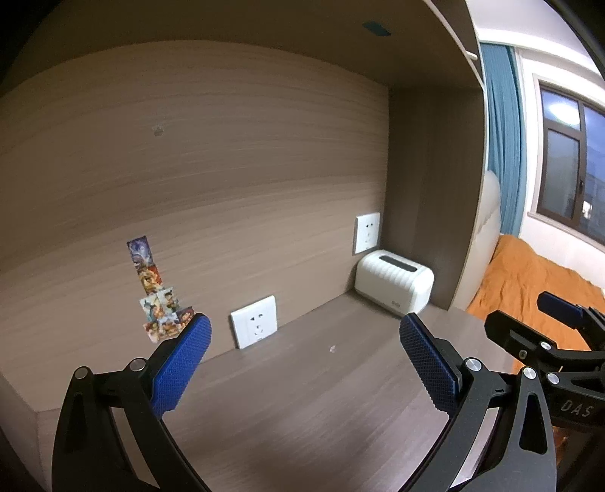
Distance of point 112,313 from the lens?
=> 23.0 cm.
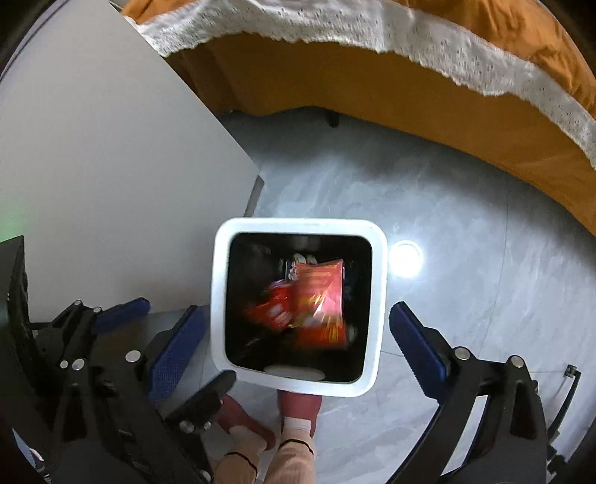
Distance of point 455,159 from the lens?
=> 49.2 cm.
